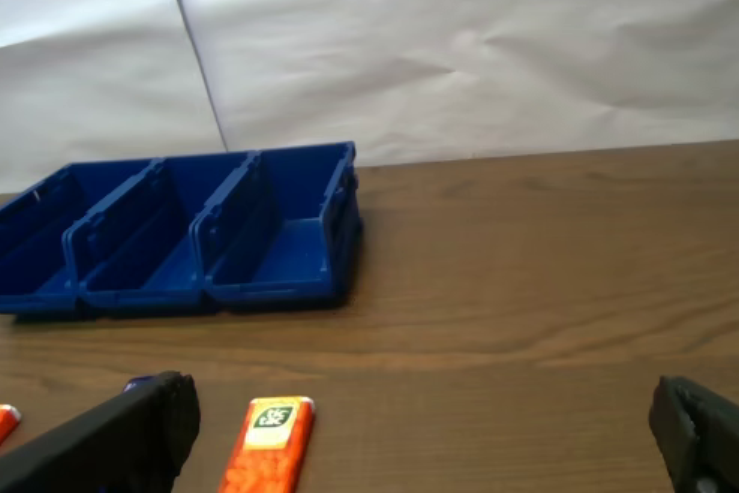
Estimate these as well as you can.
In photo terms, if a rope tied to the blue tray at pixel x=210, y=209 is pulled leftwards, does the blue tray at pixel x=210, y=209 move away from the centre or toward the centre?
away from the centre
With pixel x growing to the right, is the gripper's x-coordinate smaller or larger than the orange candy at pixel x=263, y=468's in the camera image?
larger
